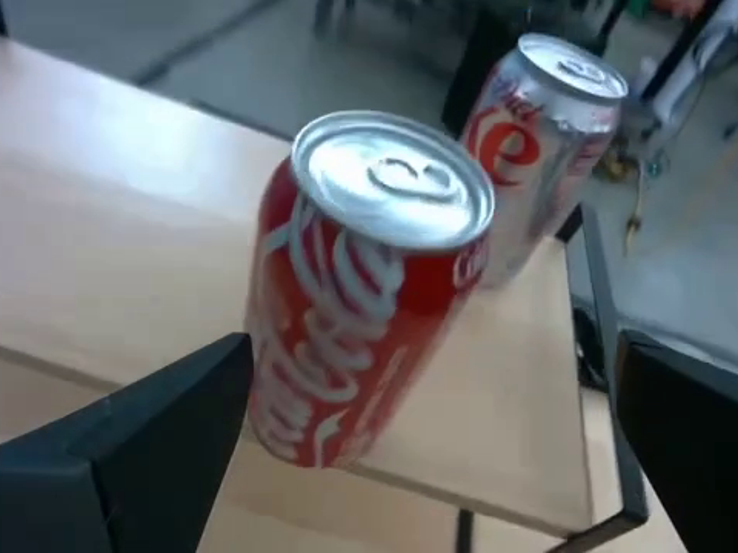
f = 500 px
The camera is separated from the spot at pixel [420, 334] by 131mm.
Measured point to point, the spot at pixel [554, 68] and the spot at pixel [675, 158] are 3461mm apart.
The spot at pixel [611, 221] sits 2327mm from the camera.
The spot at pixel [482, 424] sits 230mm from the camera.
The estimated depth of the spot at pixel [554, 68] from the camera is 220mm.
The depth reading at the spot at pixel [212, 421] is 87mm.
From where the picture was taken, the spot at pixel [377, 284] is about 118mm away.
